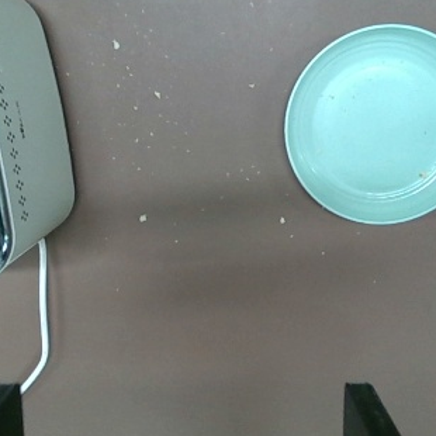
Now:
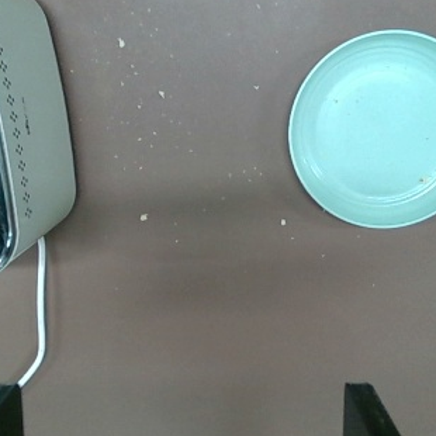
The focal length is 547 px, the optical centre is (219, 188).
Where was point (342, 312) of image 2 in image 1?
[344, 310]
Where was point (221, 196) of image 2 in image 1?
[219, 195]
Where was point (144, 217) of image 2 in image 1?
[143, 218]
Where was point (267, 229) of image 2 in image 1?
[267, 228]
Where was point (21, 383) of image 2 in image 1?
[26, 385]
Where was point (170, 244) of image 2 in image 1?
[170, 244]
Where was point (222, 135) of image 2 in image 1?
[219, 134]
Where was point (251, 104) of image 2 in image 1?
[246, 103]
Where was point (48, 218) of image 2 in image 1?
[46, 221]
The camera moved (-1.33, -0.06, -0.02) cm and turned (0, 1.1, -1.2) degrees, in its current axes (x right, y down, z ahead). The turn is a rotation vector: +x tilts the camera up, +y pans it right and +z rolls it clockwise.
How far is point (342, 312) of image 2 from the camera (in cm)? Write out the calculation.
In image 1: (344, 310)
Lens distortion: small
Without the rotation = (344, 310) rotated by (0, -1.1, 1.2) degrees = (330, 312)
Disparity in x = 330 - 342 = -12 px
Pixels from centre = 330 - 219 = 111 px
Depth = (focal length * move right - pixels from centre * move ahead) / disparity = (547 * (-1.33) - 111 * (-0.02)) / (-12) = (-727.51 - (-2.22)) / (-12) = -725.29 / (-12) = 60.4 cm
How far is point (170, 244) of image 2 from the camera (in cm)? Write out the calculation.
In image 1: (170, 244)
Lens distortion: small
Without the rotation = (170, 244) rotated by (0, -1.1, 1.2) degrees = (158, 243)
Disparity in x = 158 - 170 = -12 px
Pixels from centre = 158 - 219 = -61 px
Depth = (focal length * move right - pixels from centre * move ahead) / disparity = (547 * (-1.33) - (-61) * (-0.02)) / (-12) = (-727.51 - 1.22) / (-12) = -728.73 / (-12) = 60.7 cm
